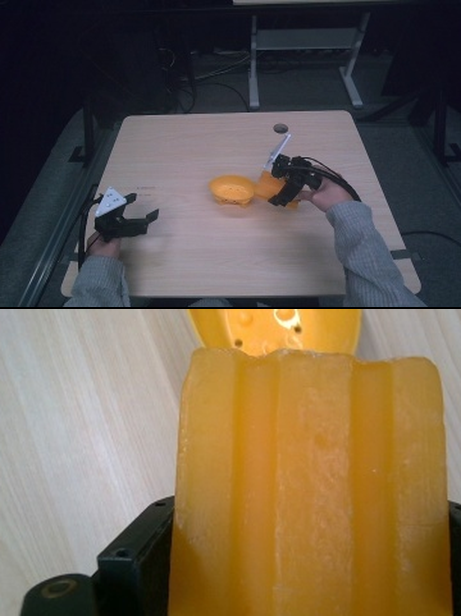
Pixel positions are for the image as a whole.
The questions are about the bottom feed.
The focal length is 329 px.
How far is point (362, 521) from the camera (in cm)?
7.6
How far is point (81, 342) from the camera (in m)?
0.188
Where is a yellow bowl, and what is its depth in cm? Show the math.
Pixel: (277, 326)
Opposite edges: (198, 332), (358, 332)
Size in pixels = 358 - 198 = 160 px
Real size ~ 9.1 cm
Distance from the camera = focal length * real size / size in pixels = 329 * 9.1 / 160 = 18.7 cm
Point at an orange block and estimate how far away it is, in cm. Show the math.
Pixel: (312, 513)
Opposite edges: (175, 509), (448, 509)
Size in pixels = 448 - 175 = 273 px
Real size ~ 6.4 cm
Distance from the camera = focal length * real size / size in pixels = 329 * 6.4 / 273 = 7.7 cm
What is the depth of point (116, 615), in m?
0.065
